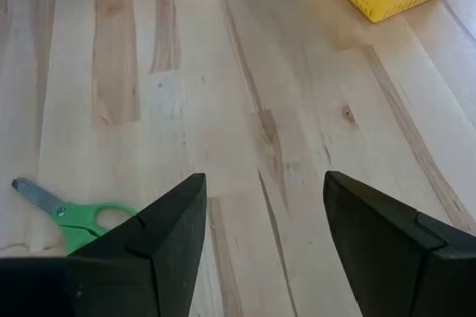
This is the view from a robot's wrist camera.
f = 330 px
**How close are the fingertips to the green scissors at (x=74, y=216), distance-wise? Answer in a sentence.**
The Euclidean distance from the gripper fingertips to the green scissors at (x=74, y=216) is 19.0 centimeters.

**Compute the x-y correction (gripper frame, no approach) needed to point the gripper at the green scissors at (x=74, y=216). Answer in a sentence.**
The alignment correction needed for the green scissors at (x=74, y=216) in gripper coordinates is 13.3 centimeters left and 8.4 centimeters down.

